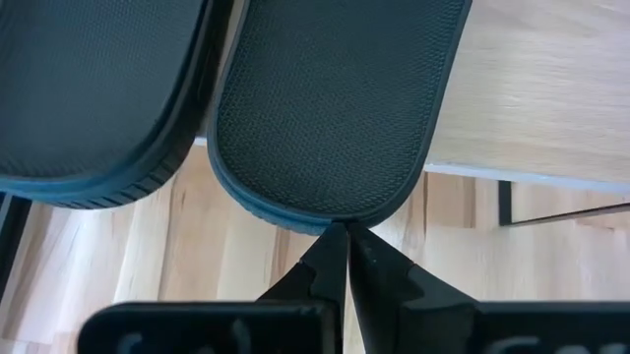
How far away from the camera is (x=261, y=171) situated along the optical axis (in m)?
0.108

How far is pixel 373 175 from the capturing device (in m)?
0.110

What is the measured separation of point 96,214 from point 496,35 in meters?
0.336

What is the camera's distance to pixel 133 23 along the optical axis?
0.418 ft

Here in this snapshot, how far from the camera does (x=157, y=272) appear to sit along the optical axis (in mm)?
277

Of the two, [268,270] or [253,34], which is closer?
[253,34]

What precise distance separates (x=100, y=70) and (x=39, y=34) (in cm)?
3.3

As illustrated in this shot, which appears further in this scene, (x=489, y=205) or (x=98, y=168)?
(x=489, y=205)

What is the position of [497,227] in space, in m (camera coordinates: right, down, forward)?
(0.159, 0.042, 0.279)

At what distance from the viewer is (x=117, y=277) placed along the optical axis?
0.276 m

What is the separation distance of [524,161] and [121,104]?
16.9 centimetres

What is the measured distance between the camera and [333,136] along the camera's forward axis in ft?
0.372

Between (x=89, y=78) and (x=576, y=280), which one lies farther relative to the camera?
(x=576, y=280)

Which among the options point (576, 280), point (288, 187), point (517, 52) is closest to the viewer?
point (288, 187)

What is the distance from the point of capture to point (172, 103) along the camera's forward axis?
0.381 ft

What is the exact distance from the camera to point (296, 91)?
0.117m

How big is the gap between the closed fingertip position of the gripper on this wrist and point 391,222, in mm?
182

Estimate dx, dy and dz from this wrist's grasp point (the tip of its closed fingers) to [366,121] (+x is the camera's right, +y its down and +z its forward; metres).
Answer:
(0.008, -0.040, 0.006)

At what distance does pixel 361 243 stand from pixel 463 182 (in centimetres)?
23.7

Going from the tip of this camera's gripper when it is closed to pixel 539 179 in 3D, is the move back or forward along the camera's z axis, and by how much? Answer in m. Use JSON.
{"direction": "forward", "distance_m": 0.036}

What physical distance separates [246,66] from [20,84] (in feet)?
0.286

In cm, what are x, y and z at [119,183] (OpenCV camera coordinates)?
(-6.9, 0.1, 11.0)

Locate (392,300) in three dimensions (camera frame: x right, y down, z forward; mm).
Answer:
(14, 23, 60)

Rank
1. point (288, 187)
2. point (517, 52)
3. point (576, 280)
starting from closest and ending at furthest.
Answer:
point (288, 187), point (517, 52), point (576, 280)

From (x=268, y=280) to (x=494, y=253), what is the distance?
197mm

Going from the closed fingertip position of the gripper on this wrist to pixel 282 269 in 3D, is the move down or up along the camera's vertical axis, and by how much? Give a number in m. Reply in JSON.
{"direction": "down", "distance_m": 0.058}

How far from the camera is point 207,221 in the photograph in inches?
11.24
